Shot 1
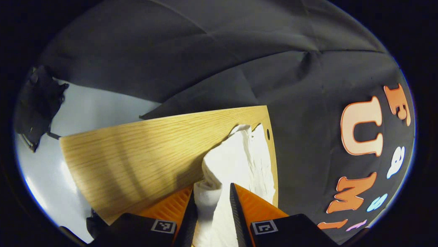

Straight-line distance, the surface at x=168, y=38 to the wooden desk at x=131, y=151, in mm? roughly 490 mm
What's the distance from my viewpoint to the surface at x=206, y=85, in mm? The camera is 723 mm from the surface at x=206, y=85.
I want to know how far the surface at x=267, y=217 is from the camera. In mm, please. 69 mm, roughly.
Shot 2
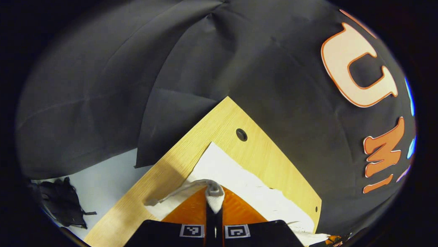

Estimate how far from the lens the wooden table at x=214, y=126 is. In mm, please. 469 mm from the camera.
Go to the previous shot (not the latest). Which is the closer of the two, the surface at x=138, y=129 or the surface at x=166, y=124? It looks like the surface at x=138, y=129 is nearer.
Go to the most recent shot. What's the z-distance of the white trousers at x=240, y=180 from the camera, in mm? Around 386 mm.
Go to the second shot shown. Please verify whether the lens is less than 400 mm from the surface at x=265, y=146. no
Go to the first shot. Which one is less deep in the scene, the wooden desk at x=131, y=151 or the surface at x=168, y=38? That's the wooden desk at x=131, y=151.
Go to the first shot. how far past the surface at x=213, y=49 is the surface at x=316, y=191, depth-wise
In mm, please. 84 mm farther.
